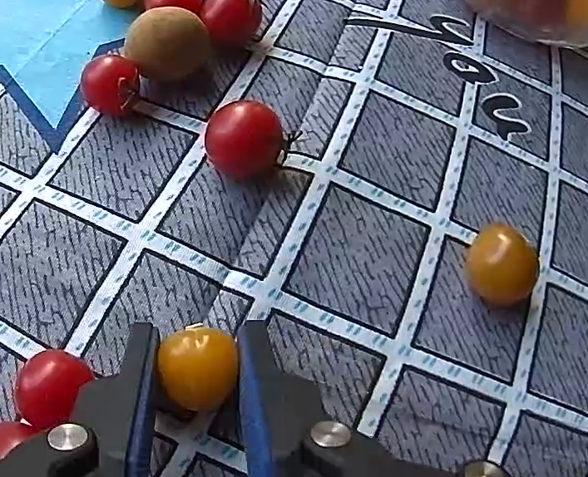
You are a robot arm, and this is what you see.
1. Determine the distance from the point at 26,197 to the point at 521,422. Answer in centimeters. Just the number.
16.2
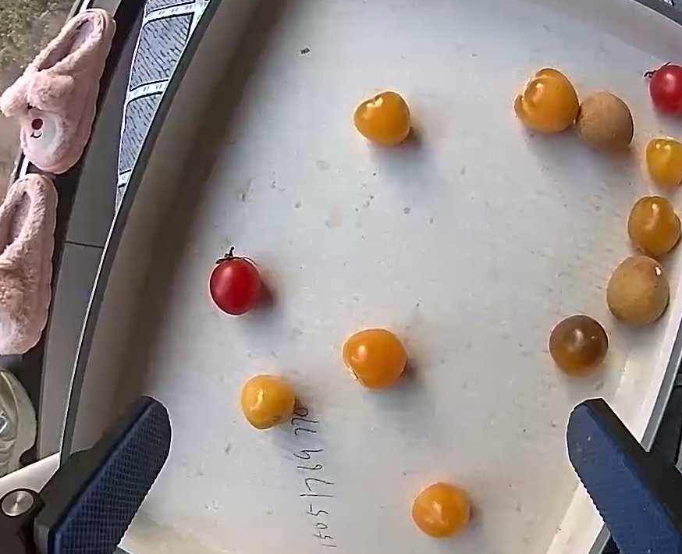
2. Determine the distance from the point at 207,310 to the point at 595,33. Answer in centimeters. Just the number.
21.1
